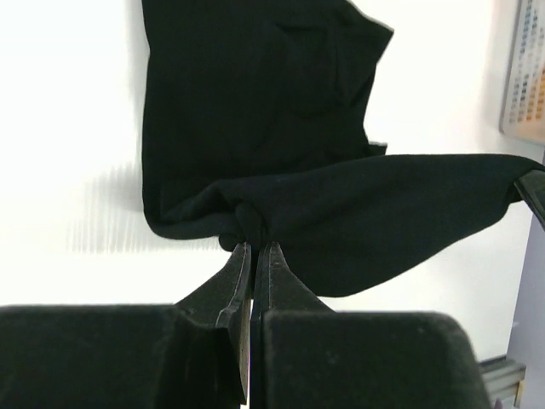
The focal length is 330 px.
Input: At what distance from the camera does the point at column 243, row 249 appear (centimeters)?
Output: 12.9
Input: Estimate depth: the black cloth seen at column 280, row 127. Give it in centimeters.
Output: 34.3
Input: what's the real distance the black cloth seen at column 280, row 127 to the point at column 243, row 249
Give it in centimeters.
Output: 23.6
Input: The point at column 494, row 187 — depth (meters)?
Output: 0.240
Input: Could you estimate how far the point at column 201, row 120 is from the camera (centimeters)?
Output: 30.3
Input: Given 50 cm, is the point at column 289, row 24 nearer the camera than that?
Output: yes
